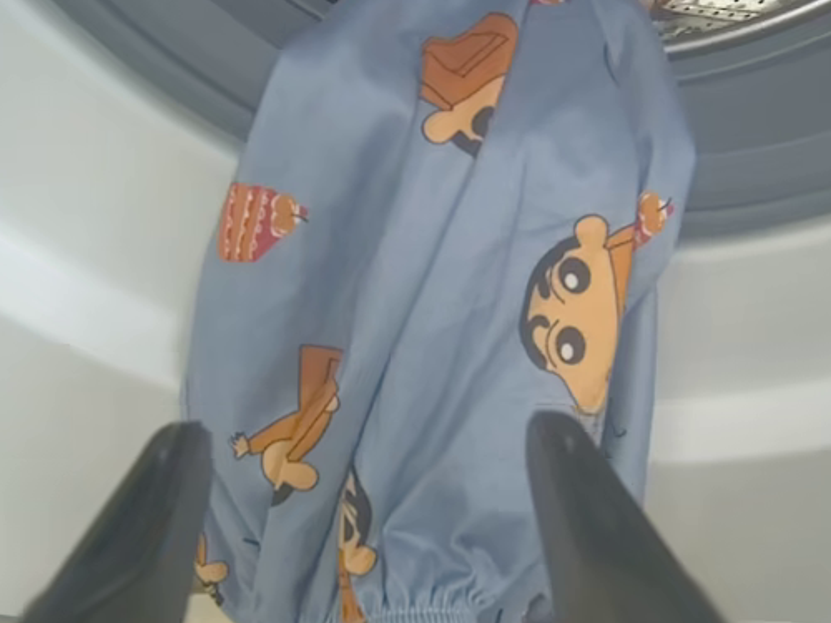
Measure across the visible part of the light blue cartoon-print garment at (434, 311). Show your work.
Physical span ≈ 11.6 cm
Edge pixels: (202, 275), (654, 346)
Apparent span = √((654 - 202)² + (346 - 275)²) = 458 px
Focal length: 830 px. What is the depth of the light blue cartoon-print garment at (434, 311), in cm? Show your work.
Distance = focal length · physical span / apparent span = 830 · 11.6 / 458 = 21.0 cm
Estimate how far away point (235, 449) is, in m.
0.211
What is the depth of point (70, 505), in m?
0.316
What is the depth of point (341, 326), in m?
0.202
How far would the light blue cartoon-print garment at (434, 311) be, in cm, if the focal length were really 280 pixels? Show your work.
Distance = focal length · physical span / apparent span = 280 · 11.6 / 458 = 7.1 cm
